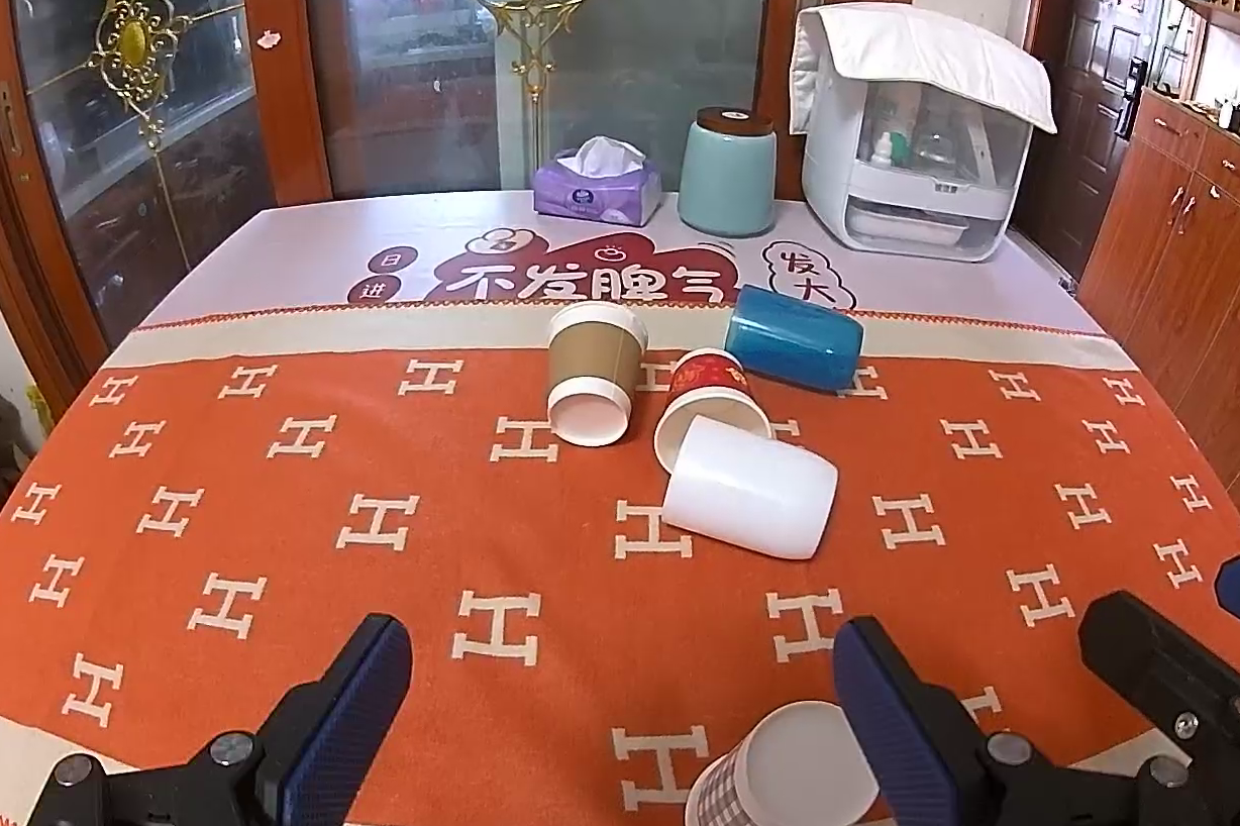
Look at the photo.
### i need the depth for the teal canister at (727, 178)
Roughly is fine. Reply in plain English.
The depth is 642 mm.

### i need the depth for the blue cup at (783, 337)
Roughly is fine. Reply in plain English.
The depth is 460 mm.

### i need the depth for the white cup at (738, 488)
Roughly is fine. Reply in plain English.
The depth is 342 mm.

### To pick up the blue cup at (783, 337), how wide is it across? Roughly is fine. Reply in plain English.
roughly 64 mm

